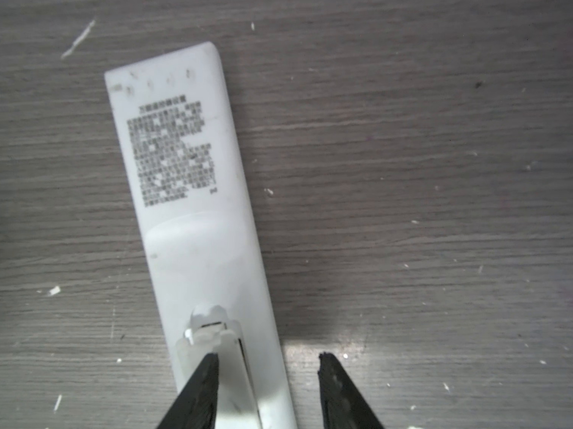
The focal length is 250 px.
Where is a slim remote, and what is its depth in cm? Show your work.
Pixel: (195, 226)
Edges: (148, 267), (258, 242)
Size in the image = sqrt((258 - 148)^2 + (267 - 242)^2) = 113 px
Real size: about 4.8 cm
Depth = focal length * real size / size in the image = 250 * 4.8 / 113 = 10.6 cm
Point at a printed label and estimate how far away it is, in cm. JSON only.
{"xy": [172, 148], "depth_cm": 10.5}
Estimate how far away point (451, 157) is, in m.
0.115
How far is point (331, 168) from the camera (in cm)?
11.9
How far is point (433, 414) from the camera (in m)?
0.124
